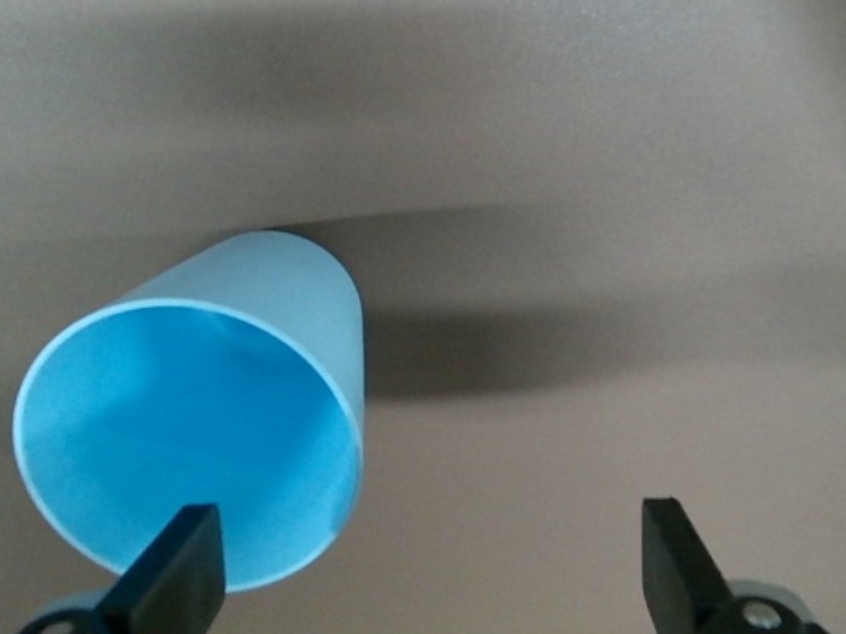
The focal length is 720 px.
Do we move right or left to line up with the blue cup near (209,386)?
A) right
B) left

B)

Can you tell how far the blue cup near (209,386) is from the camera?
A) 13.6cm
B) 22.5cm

B)

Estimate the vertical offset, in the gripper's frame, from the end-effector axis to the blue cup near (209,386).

up 0.9cm

